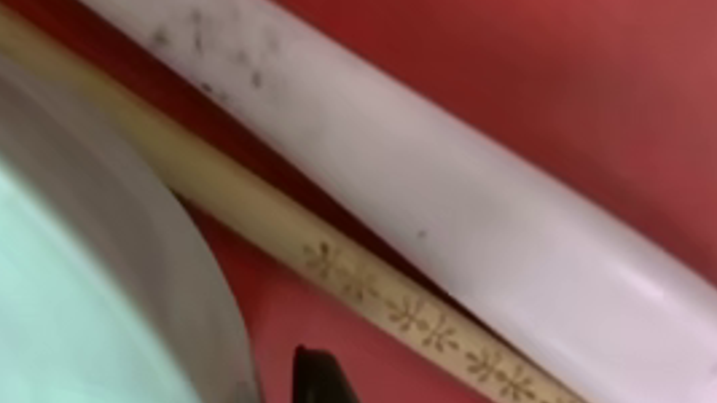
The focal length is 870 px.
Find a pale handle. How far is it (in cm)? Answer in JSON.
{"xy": [613, 318], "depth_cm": 11.1}
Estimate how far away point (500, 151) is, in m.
0.11
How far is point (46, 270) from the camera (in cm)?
10.6
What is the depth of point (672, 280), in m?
0.11
